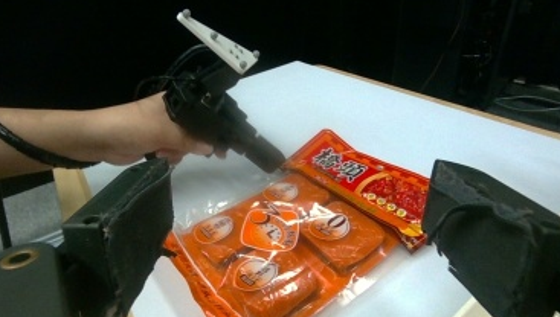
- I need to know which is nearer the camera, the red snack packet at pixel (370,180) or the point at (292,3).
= red snack packet at pixel (370,180)
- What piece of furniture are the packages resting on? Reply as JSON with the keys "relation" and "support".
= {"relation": "on", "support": "table"}
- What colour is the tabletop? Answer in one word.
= White
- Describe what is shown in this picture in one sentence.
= A person's arm with a black device bearing a white bracket reaches toward red and orange food packets on a table, with dark gripper jaws at both sides of the view.
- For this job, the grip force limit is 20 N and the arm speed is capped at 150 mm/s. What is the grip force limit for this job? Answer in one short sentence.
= The grip force limit is 20 N.
